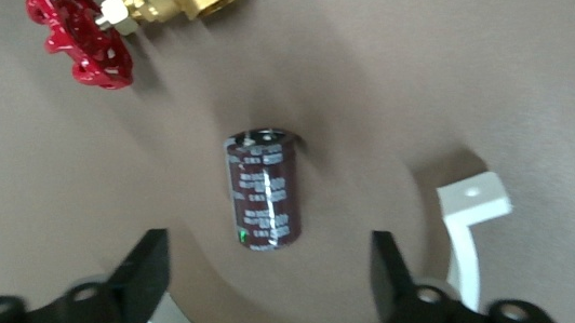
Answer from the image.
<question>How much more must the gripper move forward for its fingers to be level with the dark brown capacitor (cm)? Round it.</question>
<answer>1 cm.</answer>
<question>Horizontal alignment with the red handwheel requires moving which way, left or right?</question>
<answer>Left.</answer>
